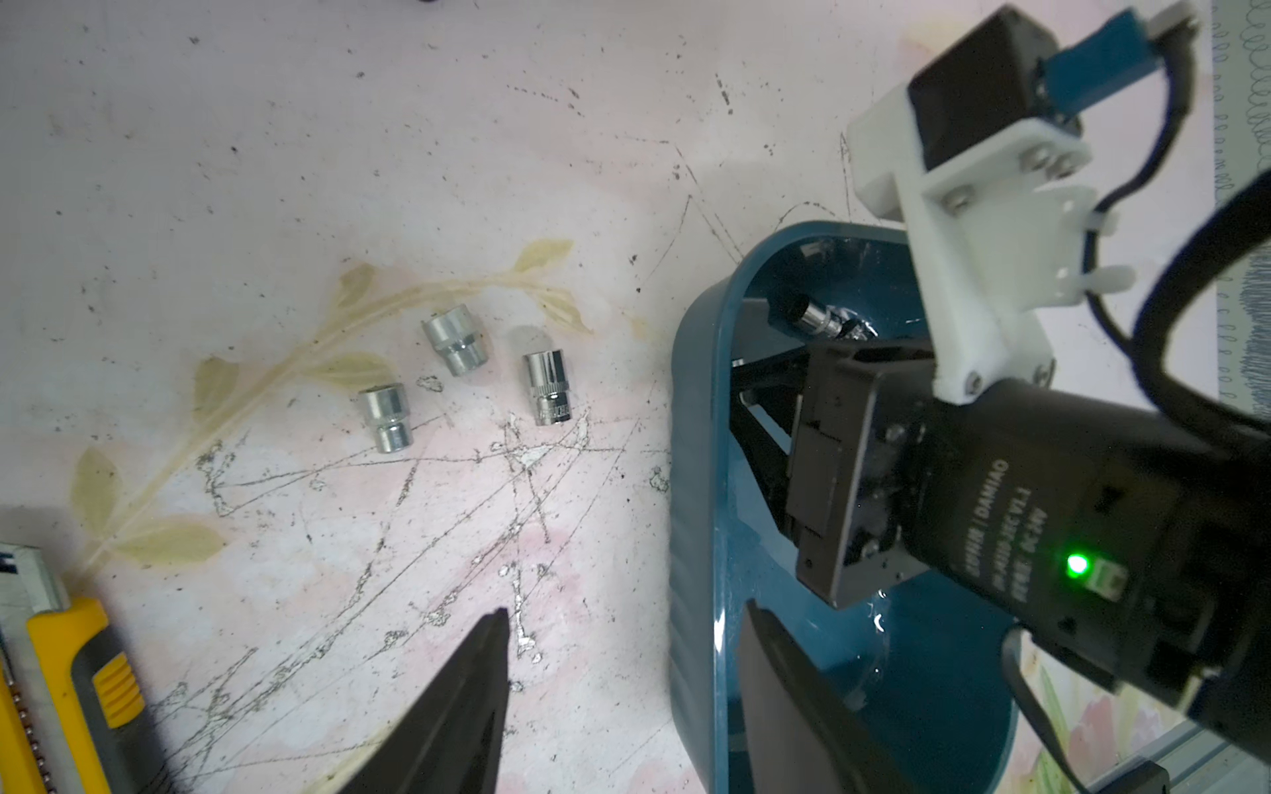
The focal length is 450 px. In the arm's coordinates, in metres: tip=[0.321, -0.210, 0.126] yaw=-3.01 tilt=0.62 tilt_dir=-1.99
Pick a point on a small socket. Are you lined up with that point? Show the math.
Small socket: pixel (386, 409)
Where the gripper would land if lowered straight down: (542, 520)
Gap right in the picture ≈ -0.060 m
Gap up in the picture ≈ 0.046 m
Picture right, in the arm's axes = (cos(yaw), sin(yaw)) = (cos(-3.01), sin(-3.01)) = (-0.991, -0.131)
Picture up, in the arm's axes = (-sin(yaw), cos(yaw)) = (0.131, -0.991)
Move = gap right * picture right + gap up * picture up = -0.060 * (-0.991, -0.131) + 0.046 * (0.131, -0.991) = (0.065, -0.038) m
New position = tip + move = (0.321, -0.210) + (0.065, -0.038) = (0.386, -0.248) m
Distance to move = sqrt(0.065^2 + (-0.038)^2) = 0.075 m
Lined up (within 0.02 m)? 0.075 >= 0.02, so no
